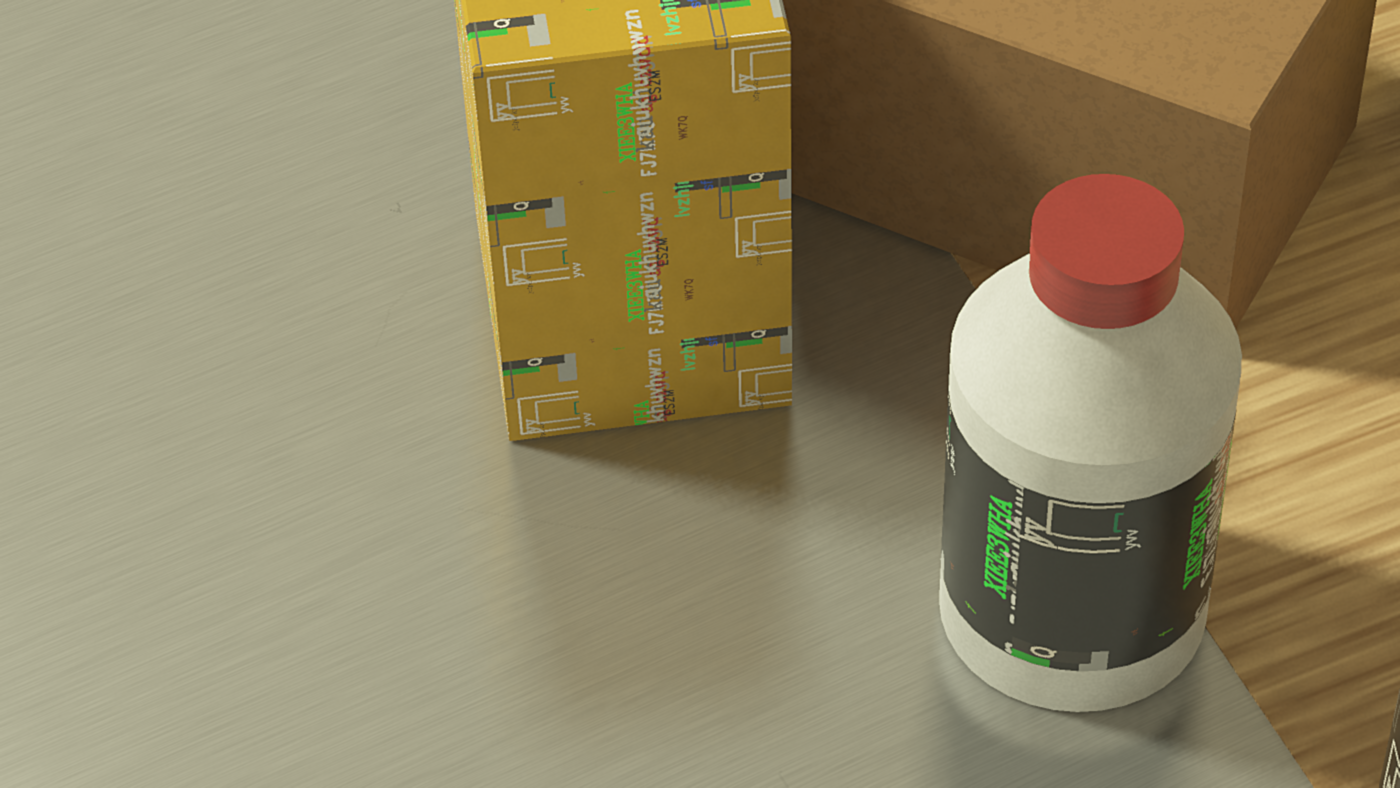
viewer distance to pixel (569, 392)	82 centimetres
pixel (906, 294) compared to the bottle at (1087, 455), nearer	the bottle at (1087, 455)
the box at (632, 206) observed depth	78 centimetres
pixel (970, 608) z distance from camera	77 centimetres
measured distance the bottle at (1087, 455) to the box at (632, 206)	12 centimetres
